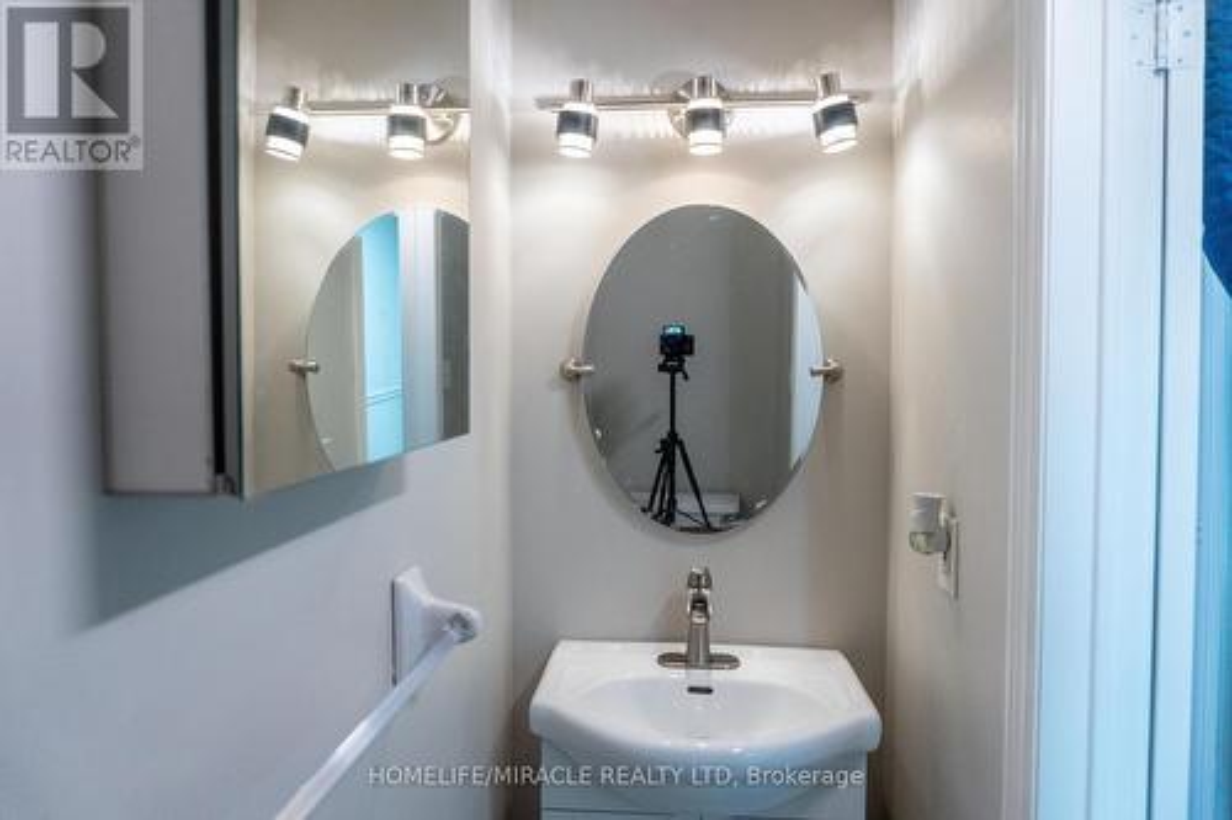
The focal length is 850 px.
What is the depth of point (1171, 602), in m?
0.996
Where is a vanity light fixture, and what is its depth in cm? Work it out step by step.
Position in the image: (705, 112)
Endpoints: (540, 109), (856, 109)
Size in the image = 856 - 540 = 316 px
Physical size ≈ 57.2 cm
Distance from the camera = focal length · physical size / size in the image = 850 · 57.2 / 316 = 153.9 cm
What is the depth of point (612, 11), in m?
1.648
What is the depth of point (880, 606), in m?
1.620
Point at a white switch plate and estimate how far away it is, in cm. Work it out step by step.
Position in the image: (949, 562)
Endpoints: (947, 594), (952, 520)
Size in the image = √((952 - 947)² + (594 - 520)²) = 74 px
Physical size ≈ 11.2 cm
Distance from the camera = focal length · physical size / size in the image = 850 · 11.2 / 74 = 128.6 cm
